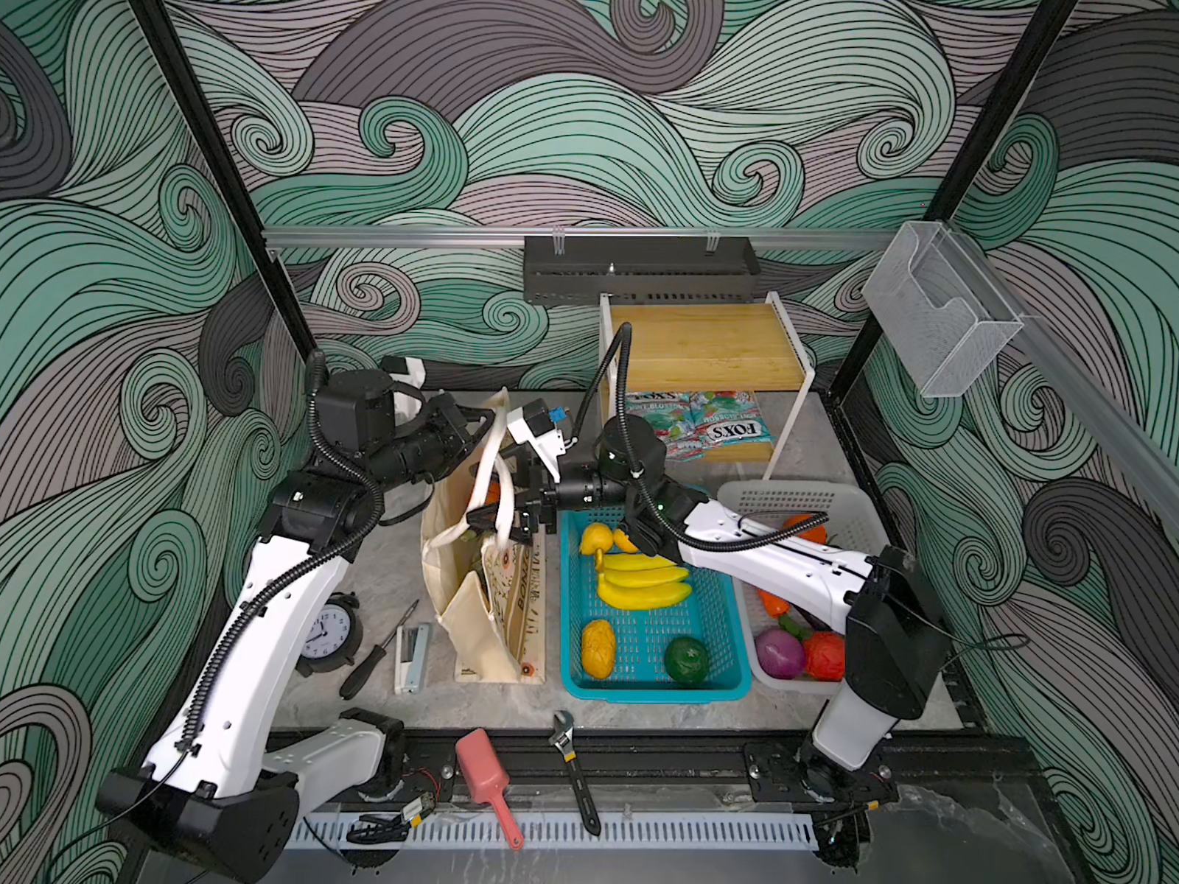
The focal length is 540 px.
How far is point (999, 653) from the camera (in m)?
0.831
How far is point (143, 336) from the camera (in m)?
0.722
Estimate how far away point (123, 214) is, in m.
0.692
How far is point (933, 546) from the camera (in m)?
0.971
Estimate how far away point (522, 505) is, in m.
0.574
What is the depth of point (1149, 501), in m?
0.589
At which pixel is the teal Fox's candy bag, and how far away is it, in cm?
(717, 418), 93.2 cm
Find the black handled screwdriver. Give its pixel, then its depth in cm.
(374, 658), 84.5 cm
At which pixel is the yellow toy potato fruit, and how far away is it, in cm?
(599, 646), 81.9 cm
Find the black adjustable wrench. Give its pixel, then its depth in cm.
(562, 735), 77.5 cm
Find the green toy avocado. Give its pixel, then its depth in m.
(686, 658), 0.805 m
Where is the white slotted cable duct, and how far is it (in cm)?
(788, 831), 71.2 cm
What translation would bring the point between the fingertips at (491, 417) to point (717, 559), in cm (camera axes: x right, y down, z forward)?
24.9, 15.2, -12.0
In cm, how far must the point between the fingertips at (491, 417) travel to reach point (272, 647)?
35.2
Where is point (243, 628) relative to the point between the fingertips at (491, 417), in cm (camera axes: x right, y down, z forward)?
-15.6, 17.1, -26.6
